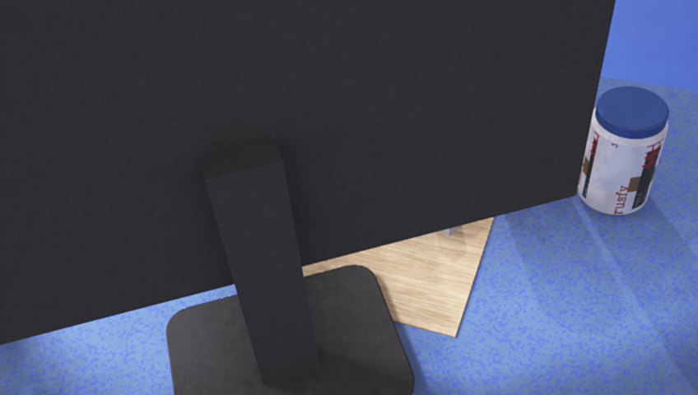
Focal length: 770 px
est. distance the spot at (119,30) to the jar at pixel (623,150) = 0.524 m
true distance the spot at (490,327) to the spot at (530,127) = 0.235 m
depth at the jar at pixel (623,150) = 0.780 m
